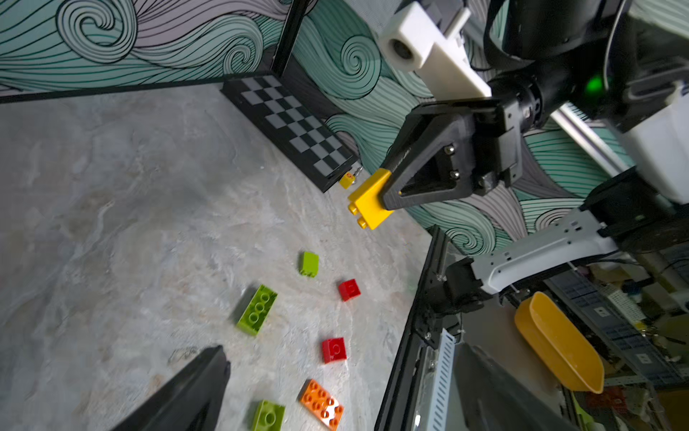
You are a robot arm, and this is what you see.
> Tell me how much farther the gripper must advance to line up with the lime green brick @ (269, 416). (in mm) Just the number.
107
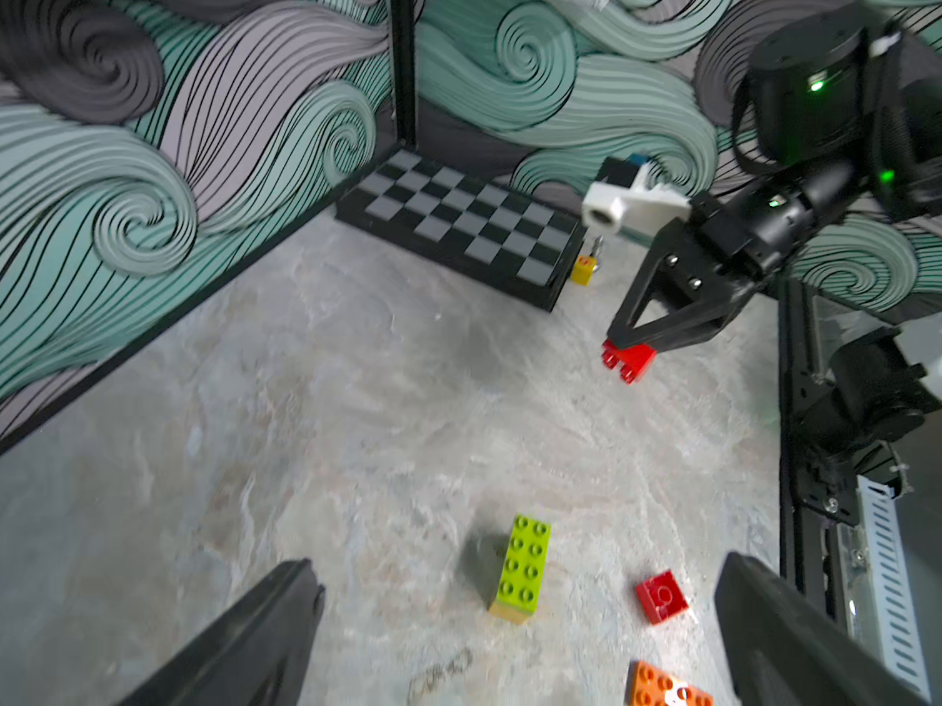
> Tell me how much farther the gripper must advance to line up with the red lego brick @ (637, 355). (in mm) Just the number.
196
